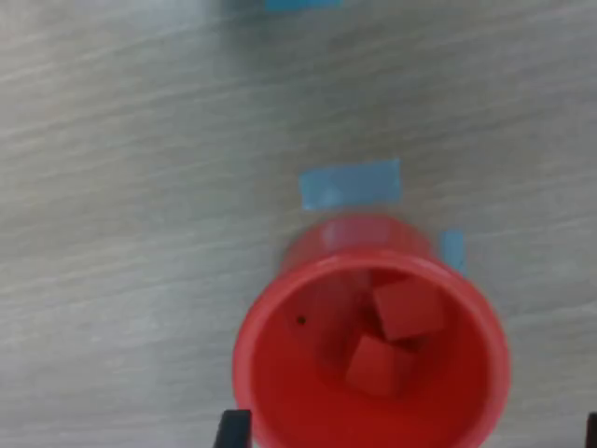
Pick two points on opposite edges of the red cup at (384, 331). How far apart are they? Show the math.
Physical size ~ 8.7 cm
Edges: (240, 331), (502, 331)
Size in the image = 502 - 240 = 262 px
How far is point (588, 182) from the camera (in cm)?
24.5
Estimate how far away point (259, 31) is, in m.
0.23
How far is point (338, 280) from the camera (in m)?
0.26
